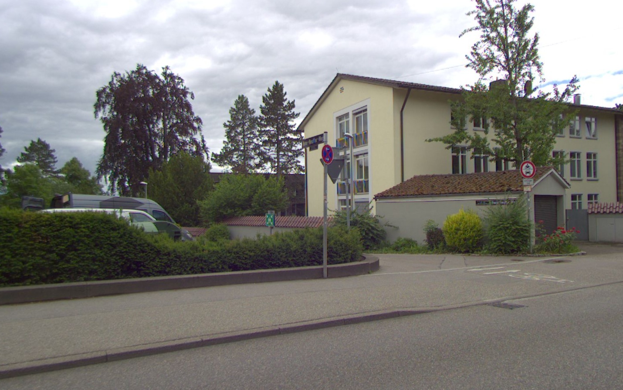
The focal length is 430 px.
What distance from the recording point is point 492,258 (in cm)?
1338

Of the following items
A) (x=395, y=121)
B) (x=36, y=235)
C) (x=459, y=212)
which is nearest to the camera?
(x=36, y=235)

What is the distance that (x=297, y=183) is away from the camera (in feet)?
198

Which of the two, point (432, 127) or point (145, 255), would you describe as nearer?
point (145, 255)

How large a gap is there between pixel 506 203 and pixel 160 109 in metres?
41.9

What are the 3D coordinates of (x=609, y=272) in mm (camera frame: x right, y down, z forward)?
(7253, 1812, 10503)

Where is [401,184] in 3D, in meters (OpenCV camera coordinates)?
(4.39, -0.50, 20.93)

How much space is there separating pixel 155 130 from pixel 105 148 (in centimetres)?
740

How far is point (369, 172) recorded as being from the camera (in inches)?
1059

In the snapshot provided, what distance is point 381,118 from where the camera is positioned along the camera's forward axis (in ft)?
84.4

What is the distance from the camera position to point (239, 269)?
8.37m

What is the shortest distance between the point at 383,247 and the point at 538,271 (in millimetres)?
7768

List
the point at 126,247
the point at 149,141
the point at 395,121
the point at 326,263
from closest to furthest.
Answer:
the point at 126,247 < the point at 326,263 < the point at 395,121 < the point at 149,141

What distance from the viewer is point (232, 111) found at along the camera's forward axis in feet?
190

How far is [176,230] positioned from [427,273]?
615 cm

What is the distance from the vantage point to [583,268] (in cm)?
1116

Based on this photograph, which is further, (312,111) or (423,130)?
(312,111)

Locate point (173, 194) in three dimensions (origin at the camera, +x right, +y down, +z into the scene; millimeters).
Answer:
(-12064, -67, 37295)

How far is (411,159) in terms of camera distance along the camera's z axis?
25.5 meters

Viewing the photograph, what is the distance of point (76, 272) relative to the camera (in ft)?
25.0

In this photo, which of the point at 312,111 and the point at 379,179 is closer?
the point at 379,179

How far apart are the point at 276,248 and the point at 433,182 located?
41.7 feet

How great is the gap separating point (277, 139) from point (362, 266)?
52159mm
